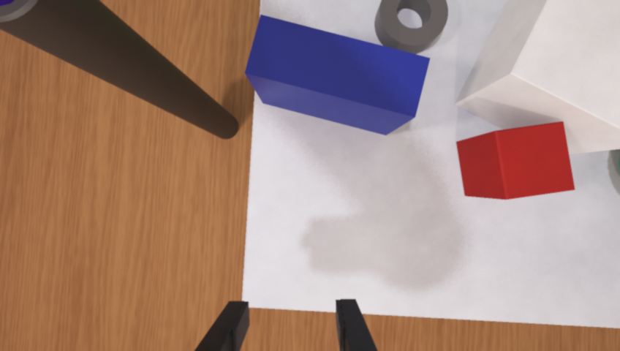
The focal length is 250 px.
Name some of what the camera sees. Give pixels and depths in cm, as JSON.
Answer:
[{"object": "block", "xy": [335, 76], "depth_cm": 18.1}, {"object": "cube", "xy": [516, 162], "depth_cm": 19.5}, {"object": "box", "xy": [552, 71], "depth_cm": 17.9}]

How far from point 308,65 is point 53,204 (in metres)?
1.143

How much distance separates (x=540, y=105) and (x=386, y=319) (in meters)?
0.866

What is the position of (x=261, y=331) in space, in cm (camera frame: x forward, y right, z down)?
(86.0, -16.6, 53.4)

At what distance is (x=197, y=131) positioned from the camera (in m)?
0.879

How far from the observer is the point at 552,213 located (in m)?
0.248

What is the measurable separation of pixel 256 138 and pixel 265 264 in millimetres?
125

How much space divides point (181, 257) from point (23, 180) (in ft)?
2.021

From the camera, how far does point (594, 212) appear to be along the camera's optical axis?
0.248m

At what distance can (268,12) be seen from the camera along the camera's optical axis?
254 millimetres

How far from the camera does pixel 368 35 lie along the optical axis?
0.253m

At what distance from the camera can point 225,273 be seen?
2.839 feet

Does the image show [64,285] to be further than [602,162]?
Yes

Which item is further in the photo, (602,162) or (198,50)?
(198,50)

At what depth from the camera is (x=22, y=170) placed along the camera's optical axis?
876 mm

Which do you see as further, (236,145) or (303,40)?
(236,145)

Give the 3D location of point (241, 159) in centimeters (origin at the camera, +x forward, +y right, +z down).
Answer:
(87.6, -23.9, -5.5)

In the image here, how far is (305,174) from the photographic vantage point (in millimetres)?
249
